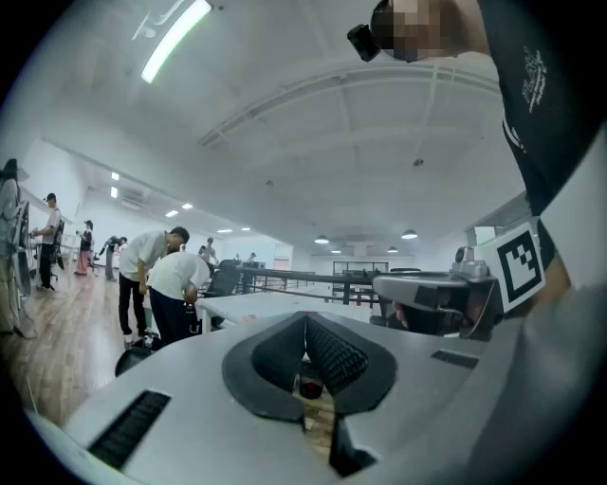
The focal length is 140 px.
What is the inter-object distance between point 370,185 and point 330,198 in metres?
1.39

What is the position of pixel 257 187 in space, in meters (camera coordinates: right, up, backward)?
(-1.448, 1.597, -3.959)

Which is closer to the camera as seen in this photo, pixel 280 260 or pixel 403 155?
pixel 403 155

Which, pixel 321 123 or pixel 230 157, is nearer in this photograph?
pixel 321 123

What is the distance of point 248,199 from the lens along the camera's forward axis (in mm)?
3756

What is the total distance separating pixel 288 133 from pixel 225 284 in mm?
2903

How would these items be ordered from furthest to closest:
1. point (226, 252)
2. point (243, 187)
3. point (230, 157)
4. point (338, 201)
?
point (226, 252), point (338, 201), point (243, 187), point (230, 157)

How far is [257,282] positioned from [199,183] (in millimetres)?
3868

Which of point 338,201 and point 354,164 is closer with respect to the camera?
point 354,164

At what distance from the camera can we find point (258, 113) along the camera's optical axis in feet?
5.97

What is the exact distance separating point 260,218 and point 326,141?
2.83m

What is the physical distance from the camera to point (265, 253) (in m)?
5.67

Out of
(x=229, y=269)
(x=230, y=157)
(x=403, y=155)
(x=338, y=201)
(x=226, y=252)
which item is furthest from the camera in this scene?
(x=226, y=252)

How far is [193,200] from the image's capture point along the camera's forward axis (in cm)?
243.0

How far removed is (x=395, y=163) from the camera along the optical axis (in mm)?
2824

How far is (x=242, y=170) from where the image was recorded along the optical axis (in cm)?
337.7

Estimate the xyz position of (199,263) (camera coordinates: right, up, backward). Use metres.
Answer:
(-0.998, -0.216, -1.147)

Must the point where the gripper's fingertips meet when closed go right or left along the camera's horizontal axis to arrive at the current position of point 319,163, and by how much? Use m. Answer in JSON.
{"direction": "right", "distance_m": 0.301}

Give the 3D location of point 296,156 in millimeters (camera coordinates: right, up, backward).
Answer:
(-237, 1985, -3072)

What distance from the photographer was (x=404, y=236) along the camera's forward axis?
13.162 ft

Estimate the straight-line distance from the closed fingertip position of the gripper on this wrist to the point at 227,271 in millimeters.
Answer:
2079

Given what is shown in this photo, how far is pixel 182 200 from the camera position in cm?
221.6

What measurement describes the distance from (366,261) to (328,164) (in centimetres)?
469.4

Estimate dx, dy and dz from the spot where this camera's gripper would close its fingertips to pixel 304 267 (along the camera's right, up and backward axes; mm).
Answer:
(-76, -1167, -6283)

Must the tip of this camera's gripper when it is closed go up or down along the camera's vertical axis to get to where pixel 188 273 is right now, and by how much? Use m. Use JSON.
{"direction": "down", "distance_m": 0.230}

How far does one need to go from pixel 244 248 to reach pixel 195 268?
4.82 m

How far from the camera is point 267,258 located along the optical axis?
5.62 meters
